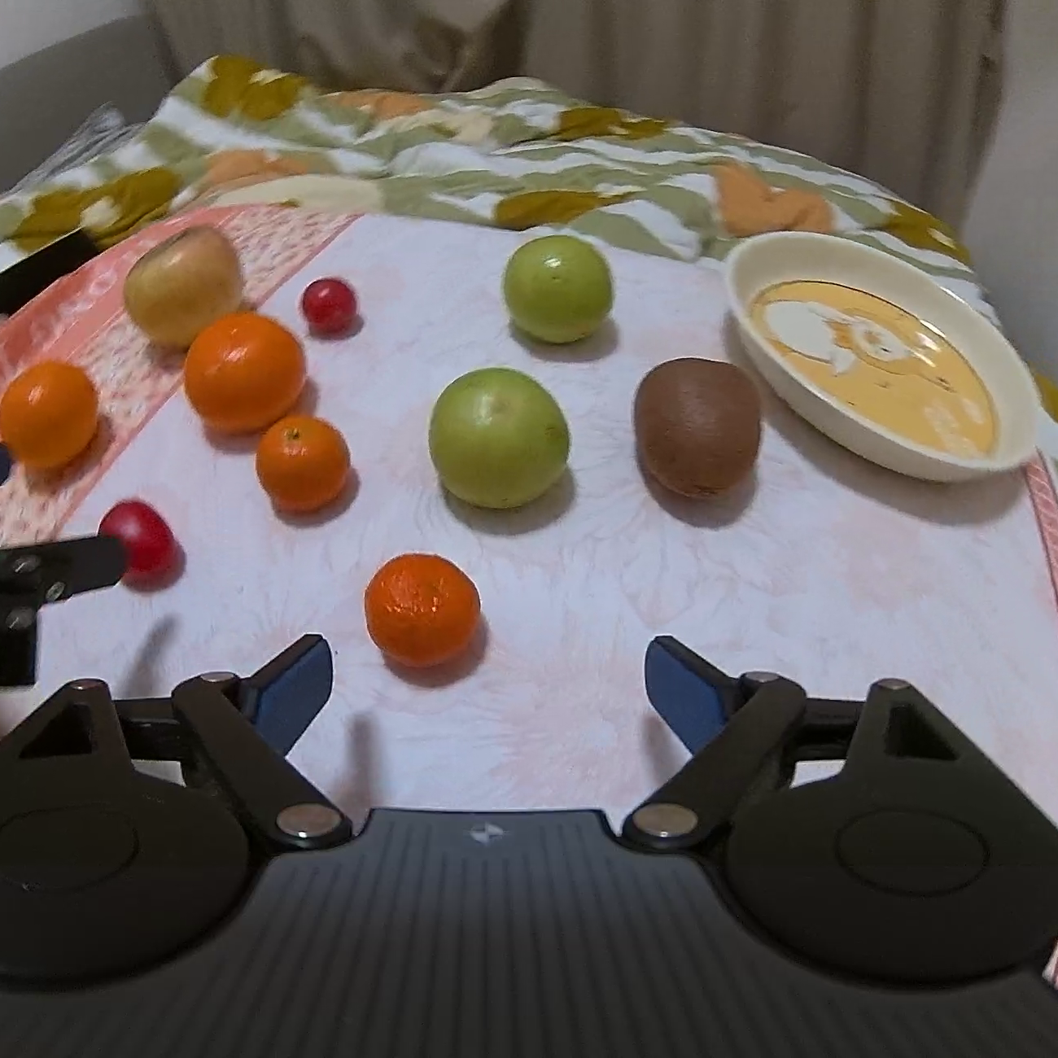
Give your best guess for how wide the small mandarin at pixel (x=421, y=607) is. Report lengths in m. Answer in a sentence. For the small mandarin at pixel (x=421, y=607), the width is 0.036 m.
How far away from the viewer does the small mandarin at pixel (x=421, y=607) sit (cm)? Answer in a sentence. The distance between the lens and the small mandarin at pixel (x=421, y=607) is 17.9 cm.
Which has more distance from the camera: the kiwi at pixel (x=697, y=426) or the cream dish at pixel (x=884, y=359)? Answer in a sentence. Ranking the cream dish at pixel (x=884, y=359) and the kiwi at pixel (x=697, y=426) by depth, the farther comes out as the cream dish.
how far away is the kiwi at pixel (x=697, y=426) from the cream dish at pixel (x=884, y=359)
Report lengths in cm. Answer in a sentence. distance from the cream dish at pixel (x=884, y=359) to the kiwi at pixel (x=697, y=426) is roughly 17.4 cm
